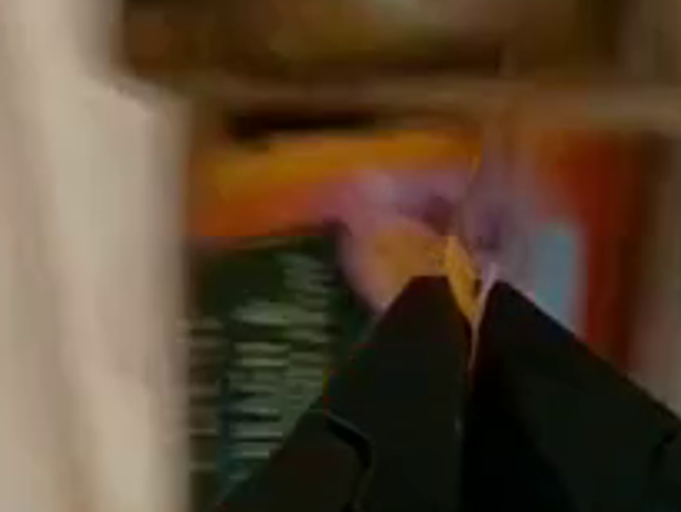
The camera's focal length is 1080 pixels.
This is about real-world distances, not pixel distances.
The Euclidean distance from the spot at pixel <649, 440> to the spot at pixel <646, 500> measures 0.8 cm.
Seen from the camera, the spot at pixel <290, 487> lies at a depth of 6.6 cm.
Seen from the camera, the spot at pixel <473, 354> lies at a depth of 9.0 cm.
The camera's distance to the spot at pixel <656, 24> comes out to 19.3 cm.
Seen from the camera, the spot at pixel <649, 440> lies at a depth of 7.3 cm.
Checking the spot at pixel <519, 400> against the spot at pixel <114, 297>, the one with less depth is the spot at pixel <519, 400>.
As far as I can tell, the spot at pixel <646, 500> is 6.5 cm from the camera.
